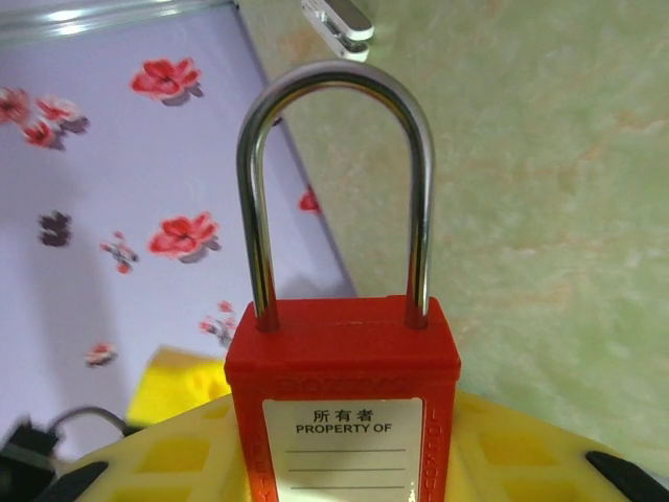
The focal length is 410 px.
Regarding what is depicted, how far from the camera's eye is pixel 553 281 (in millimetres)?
329

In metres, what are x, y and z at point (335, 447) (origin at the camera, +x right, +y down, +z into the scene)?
(0.000, 0.035, 0.072)

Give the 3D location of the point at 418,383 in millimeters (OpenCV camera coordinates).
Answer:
(13, 22, 67)

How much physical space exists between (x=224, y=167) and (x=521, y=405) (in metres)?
0.596

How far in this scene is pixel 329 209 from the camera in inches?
26.42

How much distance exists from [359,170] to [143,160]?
394 millimetres

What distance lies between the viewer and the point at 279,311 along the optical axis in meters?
0.082

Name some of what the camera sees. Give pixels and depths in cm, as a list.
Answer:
- shackle [337, 75]: 6.1 cm
- table [554, 230]: 30.8 cm
- white matt label [343, 445]: 7.2 cm
- padlock [344, 367]: 6.6 cm

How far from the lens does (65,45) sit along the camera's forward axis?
2.135 ft

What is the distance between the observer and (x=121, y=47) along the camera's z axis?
0.682 metres

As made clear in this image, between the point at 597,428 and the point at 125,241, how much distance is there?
0.685 m

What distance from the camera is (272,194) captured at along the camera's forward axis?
0.768m

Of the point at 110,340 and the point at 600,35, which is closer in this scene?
the point at 600,35

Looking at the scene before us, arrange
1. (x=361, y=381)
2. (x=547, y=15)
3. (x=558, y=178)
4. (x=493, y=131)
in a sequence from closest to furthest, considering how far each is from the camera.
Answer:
(x=361, y=381) → (x=547, y=15) → (x=558, y=178) → (x=493, y=131)

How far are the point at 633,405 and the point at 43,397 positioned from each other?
0.759 m

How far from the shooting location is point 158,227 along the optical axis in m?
0.694

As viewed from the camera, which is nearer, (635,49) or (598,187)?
(635,49)

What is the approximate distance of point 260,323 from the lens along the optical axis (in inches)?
2.98
